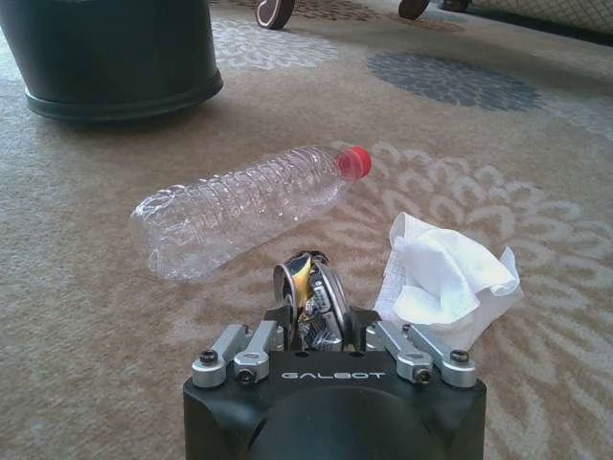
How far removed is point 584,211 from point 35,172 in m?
0.566

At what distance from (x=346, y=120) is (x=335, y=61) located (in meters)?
0.317

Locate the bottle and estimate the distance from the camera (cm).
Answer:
(239,206), 27.7 cm

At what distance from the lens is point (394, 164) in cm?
44.6

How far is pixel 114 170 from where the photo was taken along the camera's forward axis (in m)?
0.366

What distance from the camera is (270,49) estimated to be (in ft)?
2.627

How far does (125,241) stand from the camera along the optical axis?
29.0 cm

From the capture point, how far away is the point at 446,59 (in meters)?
0.920

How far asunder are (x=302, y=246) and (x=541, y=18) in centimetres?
178.3

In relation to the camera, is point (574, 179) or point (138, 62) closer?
point (138, 62)

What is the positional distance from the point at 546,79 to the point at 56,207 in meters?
1.036

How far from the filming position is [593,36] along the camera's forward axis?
1454 mm

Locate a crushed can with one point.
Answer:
[309,297]

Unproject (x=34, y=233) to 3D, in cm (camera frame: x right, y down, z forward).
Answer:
(-20.5, 0.1, 28.4)

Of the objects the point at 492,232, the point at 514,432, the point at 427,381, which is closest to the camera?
the point at 427,381

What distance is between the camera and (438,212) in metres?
0.375

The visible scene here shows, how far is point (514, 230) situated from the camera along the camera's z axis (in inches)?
14.41

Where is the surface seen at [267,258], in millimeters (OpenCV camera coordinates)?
(-27, 20, 294)

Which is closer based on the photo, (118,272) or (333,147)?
(118,272)
